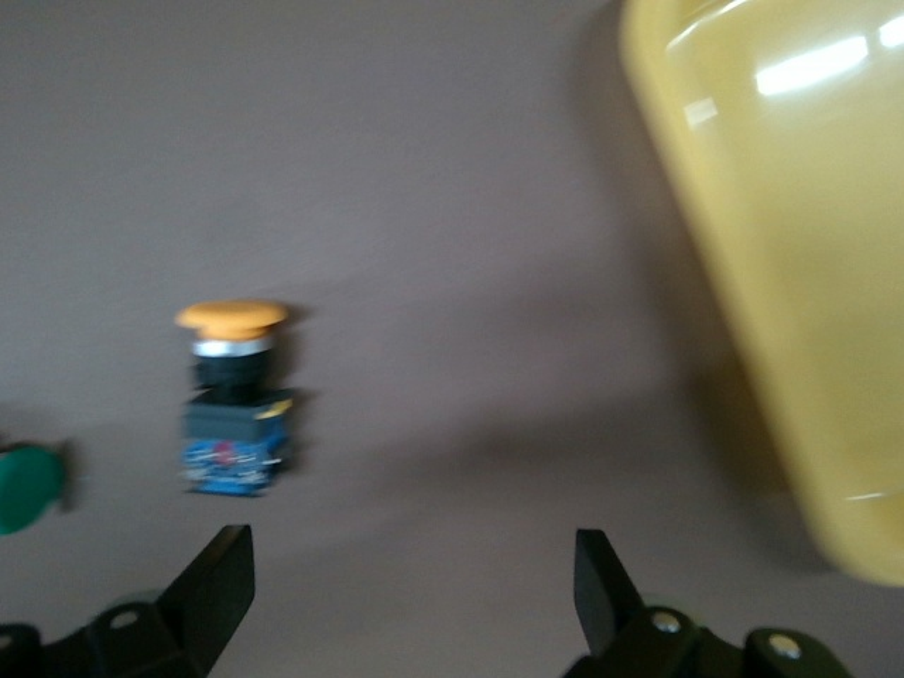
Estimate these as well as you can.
[request] What direction, left or right, puts the gripper in line with the yellow tray located at [770, 98]? Answer in a sentence.
[reply] For alignment with the yellow tray located at [770, 98], the direction of travel is right.
[request] Of the yellow button located at [230, 318] and the green cap located at [30, 469], which is nearer to your fingertips? Answer in a sentence.
[reply] Measured against the yellow button located at [230, 318] and the green cap located at [30, 469], the gripper tips sit closer to the yellow button.
[request] Looking through the wrist camera, do I go up or down to face the yellow tray located at [770, 98] head-on? Answer in a sentence.
[reply] For the jaws to point directly at the yellow tray located at [770, 98], the camera frame direction is up.
[request] How far does the yellow tray located at [770, 98] lie from the point of view of this shot? Answer in a sentence.
[reply] The estimated depth of the yellow tray located at [770, 98] from the camera is 218 mm.
